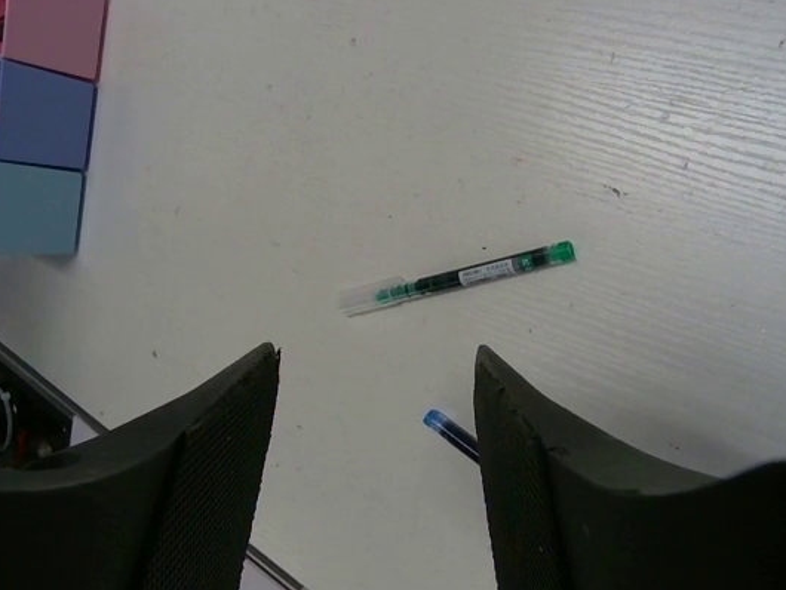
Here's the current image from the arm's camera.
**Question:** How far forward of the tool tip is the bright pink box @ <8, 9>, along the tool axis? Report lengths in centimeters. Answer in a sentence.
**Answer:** Moving straight along its axis, the tool tip reaches the level of the bright pink box @ <8, 9> after 33.5 centimetres.

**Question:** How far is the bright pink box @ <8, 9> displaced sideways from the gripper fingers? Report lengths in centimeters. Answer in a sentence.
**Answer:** Centering the tool tip on the bright pink box @ <8, 9> calls for a sideways translation of 27.8 centimetres to the left.

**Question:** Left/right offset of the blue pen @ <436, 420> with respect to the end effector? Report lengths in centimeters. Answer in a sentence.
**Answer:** The left-right offset of the blue pen @ <436, 420> with respect to the end effector is 2.6 centimetres to the right.

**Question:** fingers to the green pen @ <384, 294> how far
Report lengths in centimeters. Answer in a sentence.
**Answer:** The Euclidean distance from the gripper fingertips to the green pen @ <384, 294> is 18.4 centimetres.

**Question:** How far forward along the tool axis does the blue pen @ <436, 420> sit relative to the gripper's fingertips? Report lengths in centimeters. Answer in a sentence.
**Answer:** Looking down the gripper's axis, the fingertips are behind the blue pen @ <436, 420> by 6.5 centimetres.

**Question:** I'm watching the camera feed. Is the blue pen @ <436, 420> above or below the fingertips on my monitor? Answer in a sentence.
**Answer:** The blue pen @ <436, 420> appears below the fingertips in the photo.

